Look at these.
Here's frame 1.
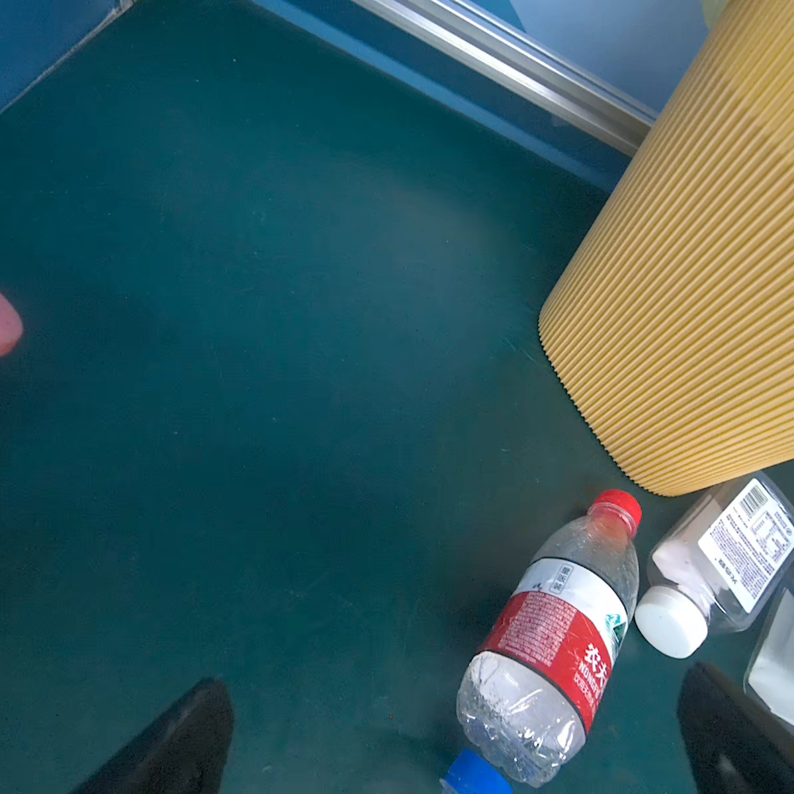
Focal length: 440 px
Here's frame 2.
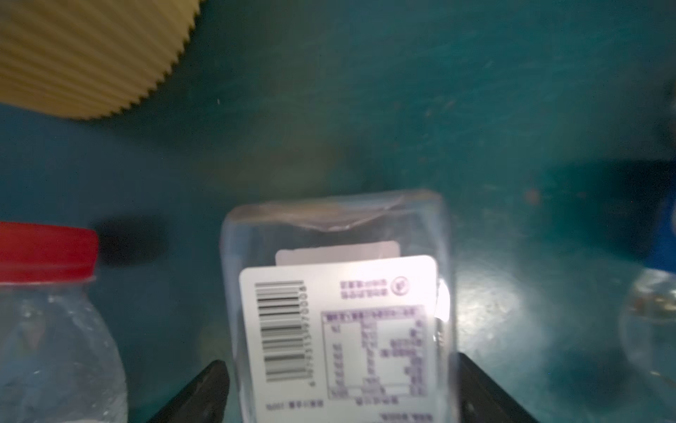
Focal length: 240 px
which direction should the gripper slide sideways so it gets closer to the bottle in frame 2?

left

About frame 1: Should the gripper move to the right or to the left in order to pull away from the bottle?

left

